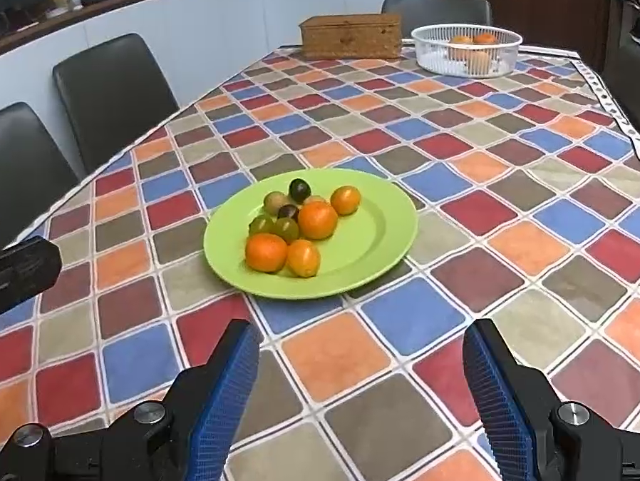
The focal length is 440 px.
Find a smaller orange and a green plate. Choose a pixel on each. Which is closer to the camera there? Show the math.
Smaller orange: pixel (304, 259), depth ≈ 38.7 cm
Green plate: pixel (372, 240), depth ≈ 44.2 cm
Compare the depths: 38.7 < 44.2
Closer to the camera: smaller orange
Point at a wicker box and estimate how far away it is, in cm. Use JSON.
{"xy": [360, 33], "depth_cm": 104.0}
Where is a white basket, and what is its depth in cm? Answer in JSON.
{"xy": [443, 56], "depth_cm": 89.3}
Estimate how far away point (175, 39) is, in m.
1.46
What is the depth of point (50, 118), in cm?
97.0
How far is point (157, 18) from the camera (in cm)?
133.3
